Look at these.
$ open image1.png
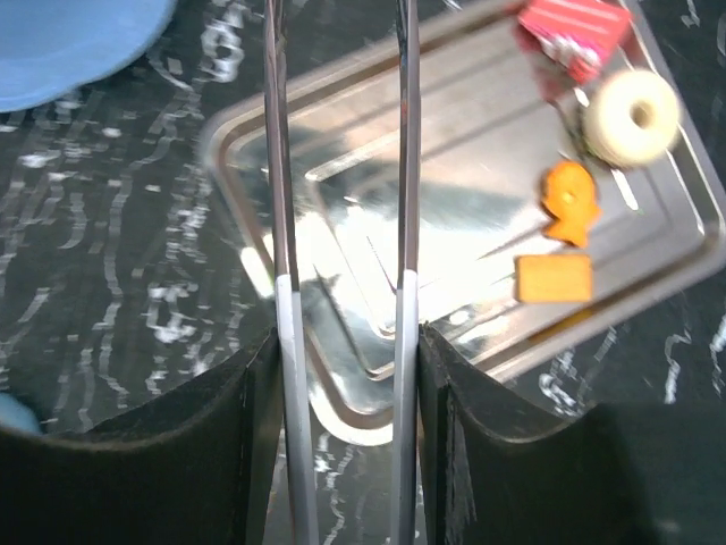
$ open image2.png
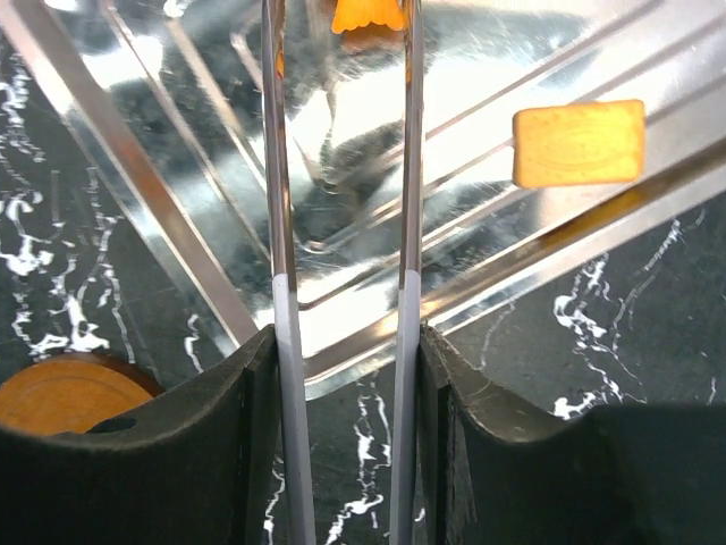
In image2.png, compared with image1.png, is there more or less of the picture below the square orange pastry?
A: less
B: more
B
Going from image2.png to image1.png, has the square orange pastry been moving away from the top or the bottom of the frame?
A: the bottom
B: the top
B
